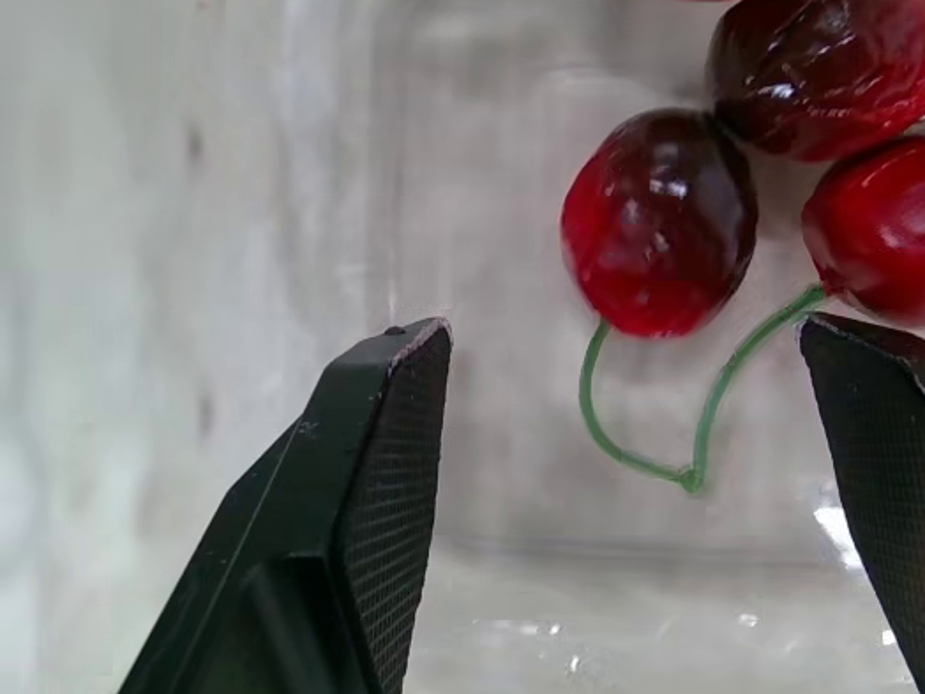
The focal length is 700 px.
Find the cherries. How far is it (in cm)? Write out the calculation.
Position in the image: (662, 219)
Edge pixels: (579, 290), (743, 161)
Span in pixels = sqrt((743 - 579)**2 + (290 - 161)**2) = 209 px
Actual span ~ 2.9 cm
Depth = focal length * actual span / span in pixels = 700 * 2.9 / 209 = 9.7 cm
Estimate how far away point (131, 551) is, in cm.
12.3
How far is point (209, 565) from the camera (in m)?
0.061
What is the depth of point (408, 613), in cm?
8.0
